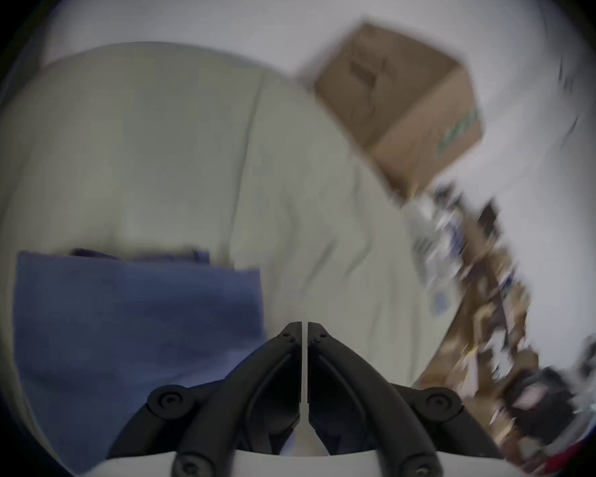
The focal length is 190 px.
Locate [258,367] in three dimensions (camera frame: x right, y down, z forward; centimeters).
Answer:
(-1.6, 5.1, 6.4)

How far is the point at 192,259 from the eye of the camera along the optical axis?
0.153m

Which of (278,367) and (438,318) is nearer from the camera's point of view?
(278,367)

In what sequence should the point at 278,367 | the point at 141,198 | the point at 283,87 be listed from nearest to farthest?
the point at 278,367 → the point at 141,198 → the point at 283,87

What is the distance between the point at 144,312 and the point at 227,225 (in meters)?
0.116

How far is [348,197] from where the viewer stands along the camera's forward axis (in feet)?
1.246

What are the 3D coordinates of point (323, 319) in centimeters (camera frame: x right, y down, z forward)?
(3.0, 9.5, 21.1)

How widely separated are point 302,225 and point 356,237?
0.121 m

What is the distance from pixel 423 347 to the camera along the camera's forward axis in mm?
325

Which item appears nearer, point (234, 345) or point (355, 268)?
point (234, 345)

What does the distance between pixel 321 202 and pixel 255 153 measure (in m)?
0.131

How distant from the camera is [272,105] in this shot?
39.2 centimetres

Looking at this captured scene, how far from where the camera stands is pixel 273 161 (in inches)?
11.17

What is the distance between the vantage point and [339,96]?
0.643 metres

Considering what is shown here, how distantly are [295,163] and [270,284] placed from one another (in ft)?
0.720

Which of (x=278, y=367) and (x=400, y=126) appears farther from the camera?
(x=400, y=126)

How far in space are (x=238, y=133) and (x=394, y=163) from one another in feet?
2.022

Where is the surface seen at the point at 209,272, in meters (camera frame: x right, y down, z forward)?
(-0.080, 0.030, 0.158)

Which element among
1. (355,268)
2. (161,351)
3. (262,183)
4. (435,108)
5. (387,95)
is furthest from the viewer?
(387,95)

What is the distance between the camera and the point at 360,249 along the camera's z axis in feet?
1.057

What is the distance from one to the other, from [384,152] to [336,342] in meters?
0.674

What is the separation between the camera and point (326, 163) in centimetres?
39.6

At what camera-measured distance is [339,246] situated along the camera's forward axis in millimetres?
288
